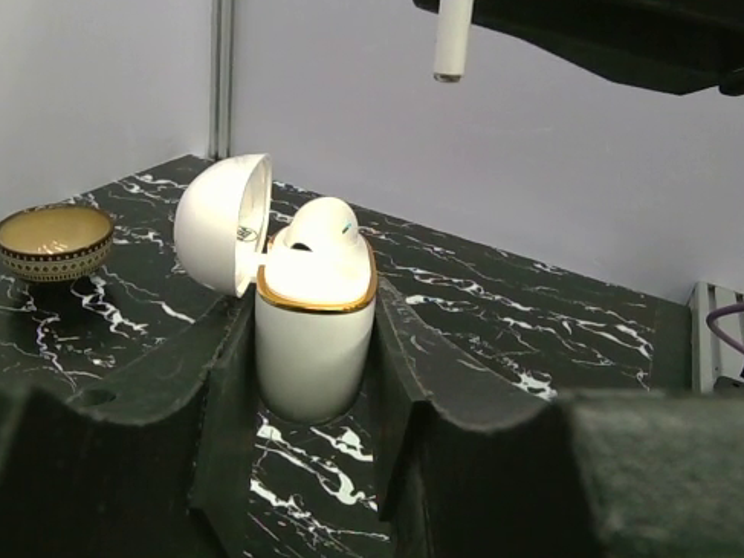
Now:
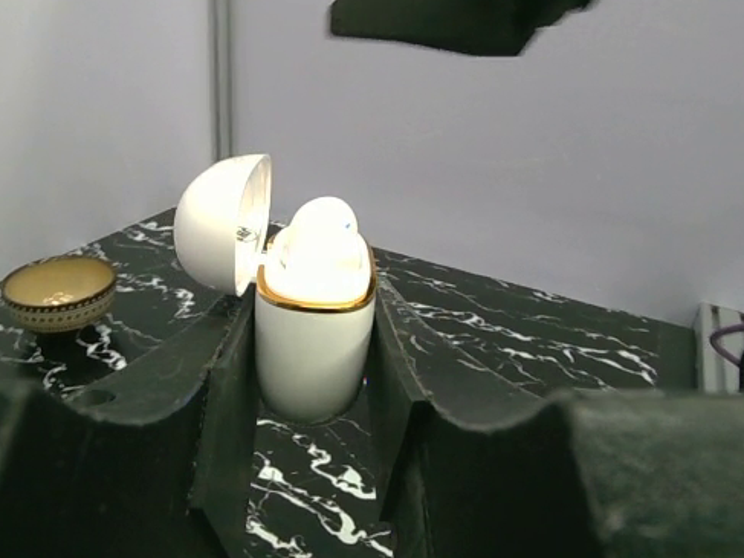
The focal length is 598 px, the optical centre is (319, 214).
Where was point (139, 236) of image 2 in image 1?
[135, 188]
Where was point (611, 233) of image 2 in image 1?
[614, 207]
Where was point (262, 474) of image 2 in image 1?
[260, 433]
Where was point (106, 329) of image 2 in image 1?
[101, 281]
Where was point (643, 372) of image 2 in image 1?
[641, 346]
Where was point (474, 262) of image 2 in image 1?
[474, 230]
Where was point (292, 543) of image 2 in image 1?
[291, 502]
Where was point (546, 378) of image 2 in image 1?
[544, 348]
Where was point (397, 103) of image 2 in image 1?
[405, 64]
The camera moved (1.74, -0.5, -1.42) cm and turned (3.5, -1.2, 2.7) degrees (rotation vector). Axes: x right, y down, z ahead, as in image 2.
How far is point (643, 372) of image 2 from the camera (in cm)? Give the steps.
Match in image 1: (641, 346)
Lens distortion: small
Without the rotation = (641, 346) rotated by (-3.5, 1.2, -2.7) degrees = (669, 371)
Disparity in x = 669 - 643 = 26 px
Pixels from centre = 669 - 319 = 350 px
Depth = (focal length × move right - pixels from centre × move ahead) / disparity = (598 × 1.74 - 350 × (-1.42)) / 26 = (1040.52 - (-497)) / 26 = 1537.52 / 26 = 59.1 cm
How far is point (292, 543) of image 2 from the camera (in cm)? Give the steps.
Match in image 1: (291, 502)
Lens distortion: small
Without the rotation = (291, 502) rotated by (-3.5, 1.2, -2.7) degrees = (318, 549)
Disparity in x = 318 - 292 = 26 px
Pixels from centre = 318 - 319 = -1 px
Depth = (focal length × move right - pixels from centre × move ahead) / disparity = (598 × 1.74 - (-1) × (-1.42)) / 26 = (1040.52 - 1.42) / 26 = 1039.1 / 26 = 40.0 cm
